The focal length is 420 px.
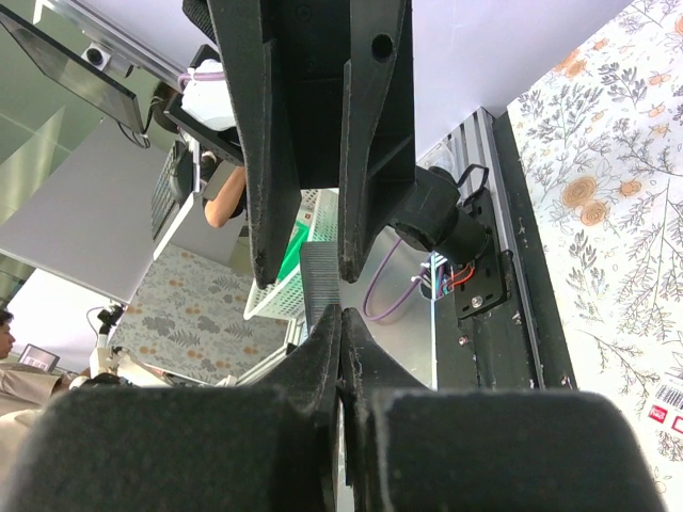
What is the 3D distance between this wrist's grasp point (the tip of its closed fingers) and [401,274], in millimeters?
536

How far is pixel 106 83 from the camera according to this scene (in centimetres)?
66.3

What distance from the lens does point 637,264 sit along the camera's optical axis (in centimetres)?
36.9

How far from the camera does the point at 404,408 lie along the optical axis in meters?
0.03

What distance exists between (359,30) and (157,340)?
1943 mm

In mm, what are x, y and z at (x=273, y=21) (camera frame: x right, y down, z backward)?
(-27, -90, -156)

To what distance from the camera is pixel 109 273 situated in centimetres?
188.7

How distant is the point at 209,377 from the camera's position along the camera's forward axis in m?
1.87

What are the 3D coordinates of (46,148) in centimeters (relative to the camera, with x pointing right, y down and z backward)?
(-156.1, -58.6, -215.6)

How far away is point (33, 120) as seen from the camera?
2081mm

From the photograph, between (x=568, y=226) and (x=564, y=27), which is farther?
(x=564, y=27)

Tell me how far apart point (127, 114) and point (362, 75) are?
2.371 feet

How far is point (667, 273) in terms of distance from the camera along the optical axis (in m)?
0.34

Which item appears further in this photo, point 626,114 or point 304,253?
point 626,114

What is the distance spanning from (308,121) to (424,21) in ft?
1.87

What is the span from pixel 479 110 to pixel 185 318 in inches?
65.77

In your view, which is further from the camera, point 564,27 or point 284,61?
point 564,27

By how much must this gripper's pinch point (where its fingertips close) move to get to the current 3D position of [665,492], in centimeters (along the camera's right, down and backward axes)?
(21.7, 13.8, -13.1)

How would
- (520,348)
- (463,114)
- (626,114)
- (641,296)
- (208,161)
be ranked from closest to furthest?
1. (641,296)
2. (520,348)
3. (626,114)
4. (463,114)
5. (208,161)

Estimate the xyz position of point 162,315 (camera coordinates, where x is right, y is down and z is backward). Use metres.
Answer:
(-0.840, 0.250, -1.914)

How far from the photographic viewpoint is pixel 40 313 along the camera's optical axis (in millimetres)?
2174

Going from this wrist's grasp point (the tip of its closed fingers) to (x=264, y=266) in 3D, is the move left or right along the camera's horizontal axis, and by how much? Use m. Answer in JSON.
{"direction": "left", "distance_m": 0.026}

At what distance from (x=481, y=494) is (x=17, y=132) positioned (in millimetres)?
2754

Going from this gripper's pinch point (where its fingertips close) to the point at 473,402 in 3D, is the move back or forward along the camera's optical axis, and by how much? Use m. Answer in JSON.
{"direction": "back", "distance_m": 0.117}

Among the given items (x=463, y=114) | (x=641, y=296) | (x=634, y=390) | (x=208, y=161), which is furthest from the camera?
(x=208, y=161)

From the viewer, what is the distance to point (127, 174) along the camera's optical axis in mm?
2101

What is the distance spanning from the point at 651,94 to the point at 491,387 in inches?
14.11
